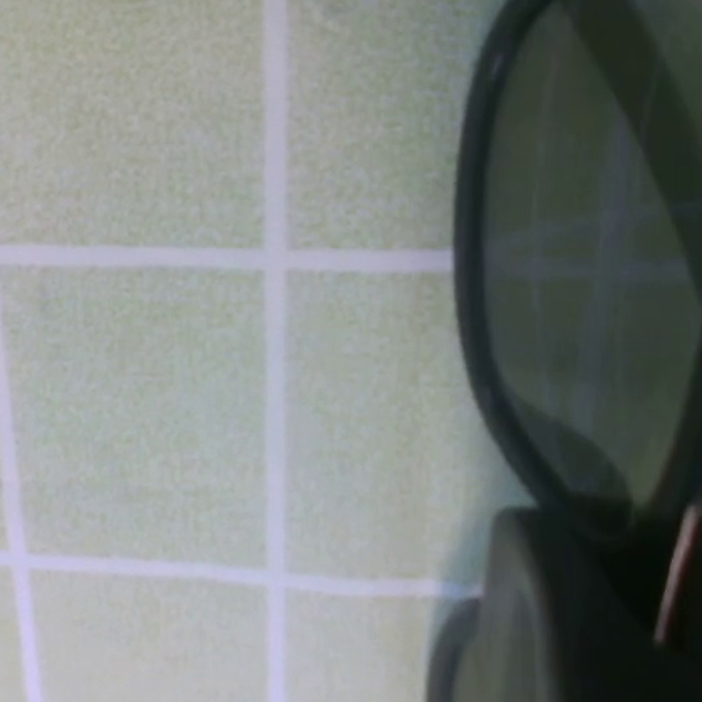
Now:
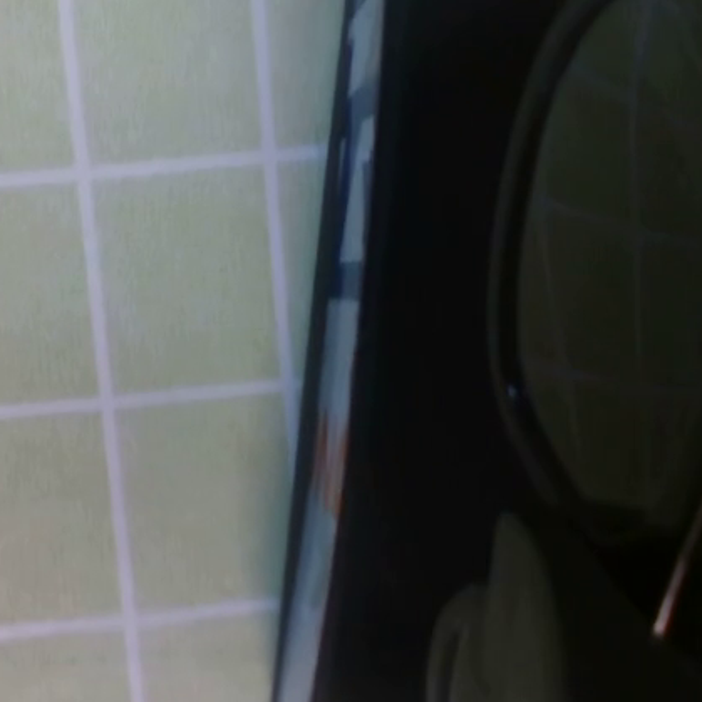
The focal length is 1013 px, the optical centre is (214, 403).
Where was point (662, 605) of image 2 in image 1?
on the gripper
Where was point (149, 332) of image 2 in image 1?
out of view
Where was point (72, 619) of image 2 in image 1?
out of view
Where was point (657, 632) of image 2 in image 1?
on the gripper
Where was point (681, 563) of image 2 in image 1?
on the gripper
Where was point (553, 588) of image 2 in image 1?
on the gripper
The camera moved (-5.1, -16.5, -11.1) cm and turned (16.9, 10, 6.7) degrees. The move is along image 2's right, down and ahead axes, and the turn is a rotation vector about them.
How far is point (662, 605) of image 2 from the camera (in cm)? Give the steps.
Same point in image 1: it moves with the camera, so can't triangulate
Estimated depth ≈ 9.5 cm
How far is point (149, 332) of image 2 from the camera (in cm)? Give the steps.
Same point in image 1: out of view, so can't triangulate
Estimated depth ≈ 21.3 cm
